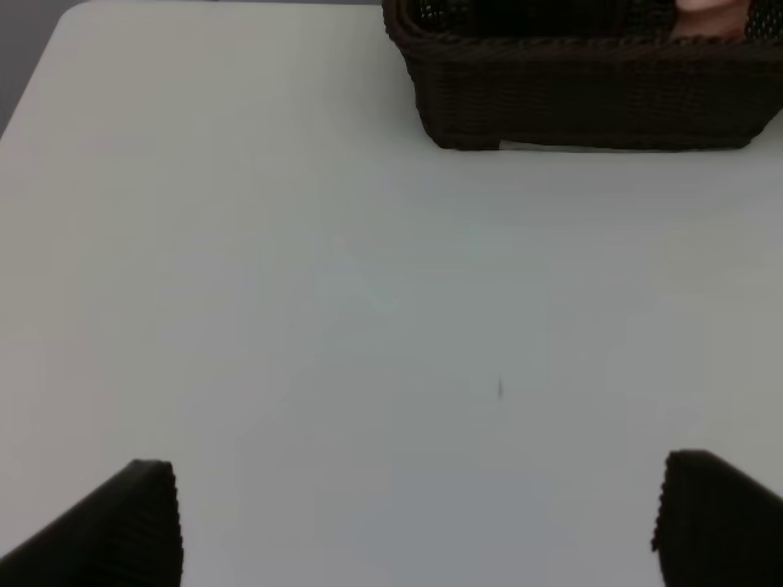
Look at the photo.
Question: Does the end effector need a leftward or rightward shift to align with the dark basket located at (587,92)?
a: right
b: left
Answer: a

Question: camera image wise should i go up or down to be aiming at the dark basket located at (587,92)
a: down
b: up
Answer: b

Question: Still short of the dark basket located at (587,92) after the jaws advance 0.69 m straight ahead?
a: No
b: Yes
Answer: a

